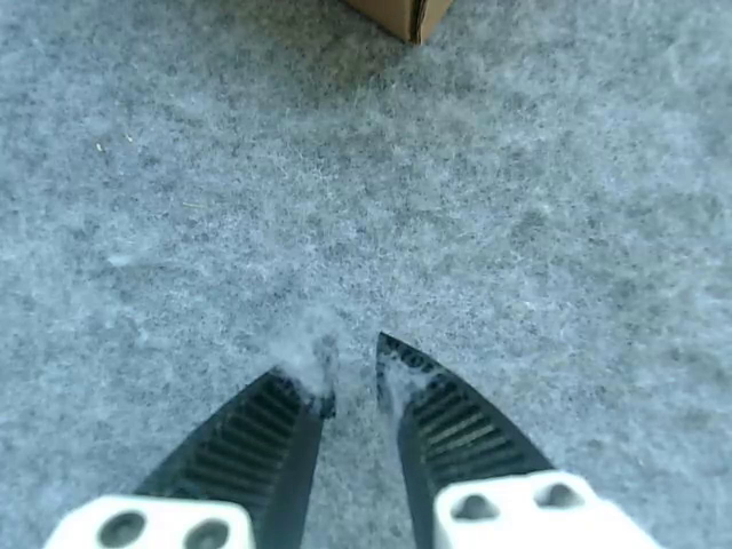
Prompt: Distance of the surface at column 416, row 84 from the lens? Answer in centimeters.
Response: 13.2 cm

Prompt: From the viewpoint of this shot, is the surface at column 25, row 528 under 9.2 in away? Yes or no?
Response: Yes

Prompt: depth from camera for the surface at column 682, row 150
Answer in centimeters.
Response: 12.6 cm

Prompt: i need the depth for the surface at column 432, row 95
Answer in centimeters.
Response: 13.2 cm

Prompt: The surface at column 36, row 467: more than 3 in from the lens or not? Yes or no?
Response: Yes

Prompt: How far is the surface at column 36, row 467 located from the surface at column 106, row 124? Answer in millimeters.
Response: 93 mm

